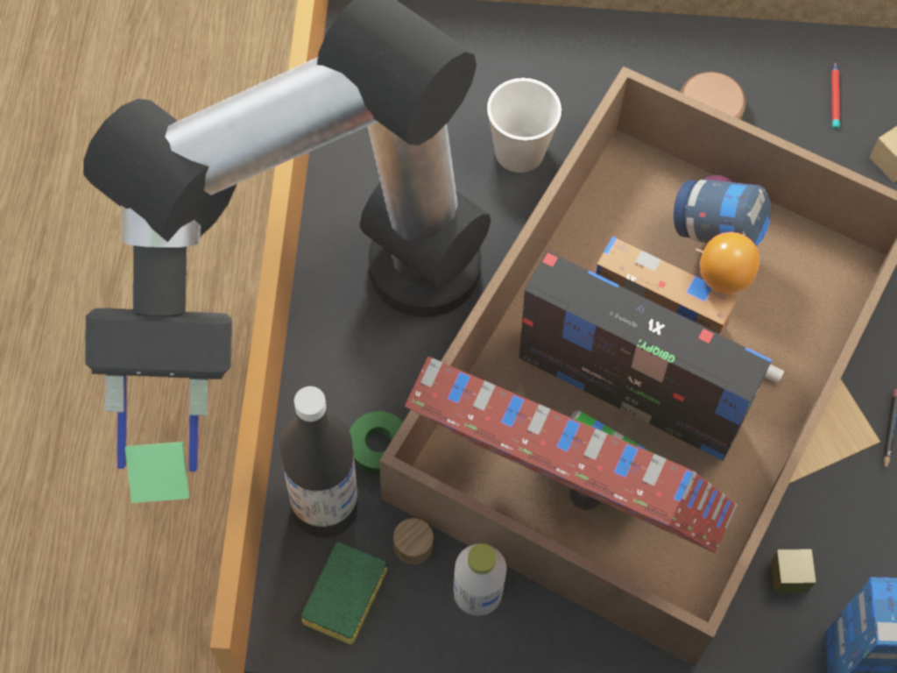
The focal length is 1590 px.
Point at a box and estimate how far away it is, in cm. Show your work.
Pixel: (639, 355)
Edge pixels: (523, 298), (748, 410)
Size in the image = √((748 − 523)² + (410 − 298)²) = 251 px
True size ≈ 27.2 cm
Distance = focal length × true size ÷ size in the image = 1590 × 27.2 ÷ 251 = 172.3 cm
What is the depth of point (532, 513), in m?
1.83
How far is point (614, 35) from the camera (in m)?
2.14
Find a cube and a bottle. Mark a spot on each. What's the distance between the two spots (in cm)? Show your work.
Cube: pixel (793, 570), depth ≈ 177.2 cm
Bottle: pixel (319, 467), depth ≈ 164.1 cm
Gap in the image plane ≈ 53.1 cm
Depth gap = 177.2 − 164.1 = 13.1 cm
Straight-line distance = √(gap in the image plane² + depth gap²) = √(53.1² + 13.1²) = 54.7 cm
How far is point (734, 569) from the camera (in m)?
1.69
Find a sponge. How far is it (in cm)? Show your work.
Pixel: (344, 592)
Edge pixels: (325, 633), (363, 552)
Size in the image = √((363 − 325)² + (633 − 552)²) = 89 px
True size ≈ 9.9 cm
Distance = focal length × true size ÷ size in the image = 1590 × 9.9 ÷ 89 = 176.9 cm
